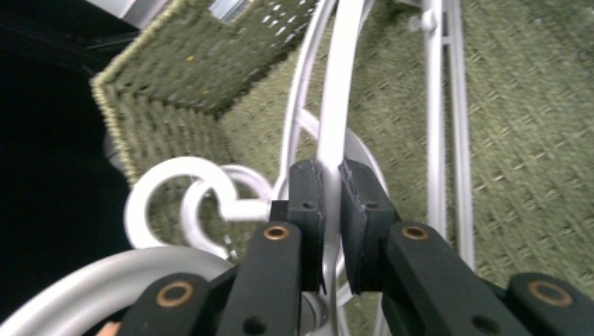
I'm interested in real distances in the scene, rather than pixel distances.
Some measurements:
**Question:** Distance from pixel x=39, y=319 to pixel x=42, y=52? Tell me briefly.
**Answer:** The distance separating pixel x=42, y=52 and pixel x=39, y=319 is roughly 1113 mm.

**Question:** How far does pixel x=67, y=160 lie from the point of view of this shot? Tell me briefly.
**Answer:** Pixel x=67, y=160 sits 1014 mm from the camera.

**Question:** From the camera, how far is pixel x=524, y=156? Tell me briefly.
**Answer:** The camera is separated from pixel x=524, y=156 by 186 mm.

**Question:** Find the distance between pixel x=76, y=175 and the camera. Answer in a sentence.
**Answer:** Seen from the camera, pixel x=76, y=175 lies at a depth of 1017 mm.

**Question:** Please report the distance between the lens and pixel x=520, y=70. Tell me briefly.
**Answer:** By my estimate, pixel x=520, y=70 is 188 mm from the camera.

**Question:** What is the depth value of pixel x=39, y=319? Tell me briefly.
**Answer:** Pixel x=39, y=319 sits 74 mm from the camera.

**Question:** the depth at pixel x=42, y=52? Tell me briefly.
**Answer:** Pixel x=42, y=52 lies at roughly 877 mm from the camera.

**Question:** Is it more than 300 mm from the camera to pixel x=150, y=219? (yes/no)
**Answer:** no

